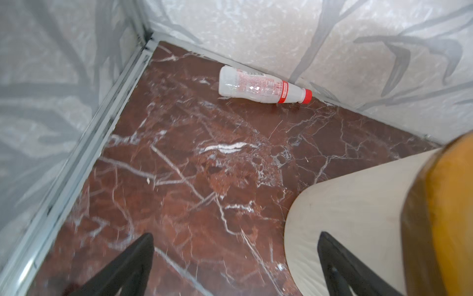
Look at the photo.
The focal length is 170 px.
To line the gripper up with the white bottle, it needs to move 3.9 centimetres to the right.
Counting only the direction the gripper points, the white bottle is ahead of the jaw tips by 27.9 centimetres.
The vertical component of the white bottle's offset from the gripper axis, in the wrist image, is 3.9 centimetres up.
